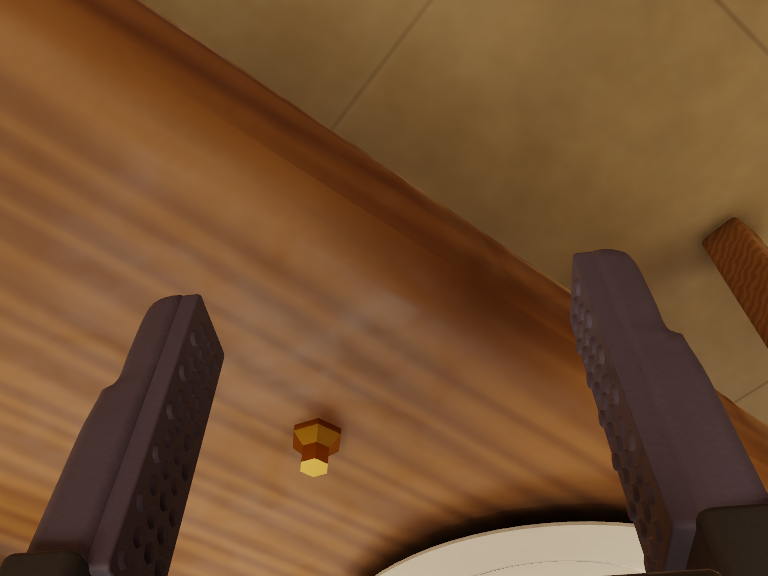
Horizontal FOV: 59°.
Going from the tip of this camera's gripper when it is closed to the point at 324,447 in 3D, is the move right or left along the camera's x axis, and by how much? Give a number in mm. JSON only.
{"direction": "left", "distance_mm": 24}

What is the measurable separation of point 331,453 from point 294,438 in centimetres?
1.6

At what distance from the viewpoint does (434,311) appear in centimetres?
23.9

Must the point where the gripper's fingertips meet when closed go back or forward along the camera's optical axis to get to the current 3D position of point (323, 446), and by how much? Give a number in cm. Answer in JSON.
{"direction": "forward", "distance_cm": 14.0}

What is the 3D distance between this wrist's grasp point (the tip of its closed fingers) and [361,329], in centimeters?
11.4

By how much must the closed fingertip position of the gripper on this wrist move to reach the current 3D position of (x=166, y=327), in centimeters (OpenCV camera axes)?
(-3.9, 0.3, -1.0)

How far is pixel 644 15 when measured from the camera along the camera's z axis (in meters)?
0.91

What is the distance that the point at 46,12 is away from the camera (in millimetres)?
183

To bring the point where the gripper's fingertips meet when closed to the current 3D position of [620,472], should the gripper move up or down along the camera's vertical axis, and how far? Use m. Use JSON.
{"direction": "down", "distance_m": 0.024}

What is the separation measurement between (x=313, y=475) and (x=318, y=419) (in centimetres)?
2.2

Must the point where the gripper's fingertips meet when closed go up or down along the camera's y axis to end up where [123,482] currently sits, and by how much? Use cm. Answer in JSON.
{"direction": "down", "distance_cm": 2.4}

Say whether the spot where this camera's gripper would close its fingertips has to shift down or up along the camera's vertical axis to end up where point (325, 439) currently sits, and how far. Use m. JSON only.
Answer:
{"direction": "down", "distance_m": 0.057}

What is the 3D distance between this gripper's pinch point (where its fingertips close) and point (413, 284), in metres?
0.10

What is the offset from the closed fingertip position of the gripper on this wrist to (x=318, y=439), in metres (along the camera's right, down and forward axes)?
(-0.027, 0.057, 0.140)

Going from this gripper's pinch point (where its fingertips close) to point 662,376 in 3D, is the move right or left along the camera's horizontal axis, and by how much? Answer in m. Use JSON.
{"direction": "right", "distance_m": 0.038}

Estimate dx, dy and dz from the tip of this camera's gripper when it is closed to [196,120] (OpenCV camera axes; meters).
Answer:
(-0.056, -0.053, 0.070)

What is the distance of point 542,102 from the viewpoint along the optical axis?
989 millimetres

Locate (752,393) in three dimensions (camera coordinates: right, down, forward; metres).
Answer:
(0.745, 0.213, 1.375)

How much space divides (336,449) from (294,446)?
0.02 meters

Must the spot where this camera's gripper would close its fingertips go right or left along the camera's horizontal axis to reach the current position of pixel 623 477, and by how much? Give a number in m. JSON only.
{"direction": "right", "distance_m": 0.034}
